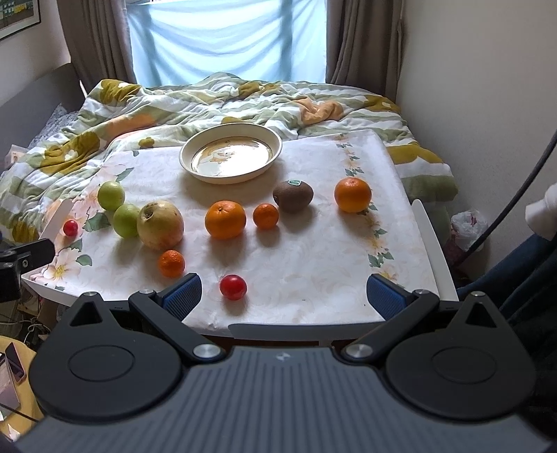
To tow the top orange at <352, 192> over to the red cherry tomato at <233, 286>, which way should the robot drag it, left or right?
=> Left
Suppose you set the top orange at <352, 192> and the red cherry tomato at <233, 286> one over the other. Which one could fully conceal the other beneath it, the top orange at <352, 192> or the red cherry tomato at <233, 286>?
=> The top orange
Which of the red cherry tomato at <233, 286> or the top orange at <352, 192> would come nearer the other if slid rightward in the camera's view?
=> The red cherry tomato
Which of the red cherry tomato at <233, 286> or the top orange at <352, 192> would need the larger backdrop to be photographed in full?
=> The top orange
